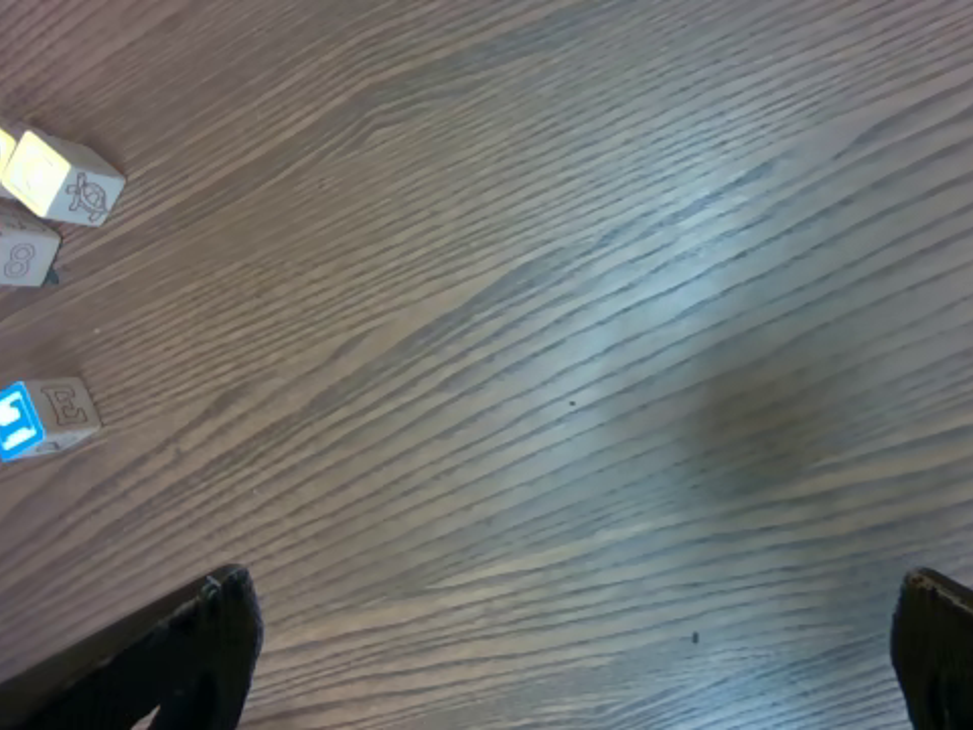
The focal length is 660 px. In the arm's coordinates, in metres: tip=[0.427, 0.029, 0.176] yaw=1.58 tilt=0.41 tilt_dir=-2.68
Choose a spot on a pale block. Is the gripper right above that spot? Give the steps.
Pale block: at (61, 181)
Spot straight below the gripper: (657, 421)
Error right in the picture ≈ -0.270 m
Error up in the picture ≈ 0.104 m
Picture right, in the arm's axes = (cos(yaw), sin(yaw)) = (cos(1.58), sin(1.58)) = (-0.009, 1.000)
Picture up, in the arm's axes = (-sin(yaw), cos(yaw)) = (-1.000, -0.009)
Move = error right × picture right + error up × picture up = -0.270 × (-0.009, 1.000) + 0.104 × (-1.000, -0.009) = (-0.102, -0.271) m
New position = tip + move = (0.427, 0.029) + (-0.102, -0.271) = (0.325, -0.242) m
Distance to move = √((-0.102)² + (-0.271)²) = 0.290 m
Lined up (within 0.02 m)? 0.290 ≥ 0.02, so no
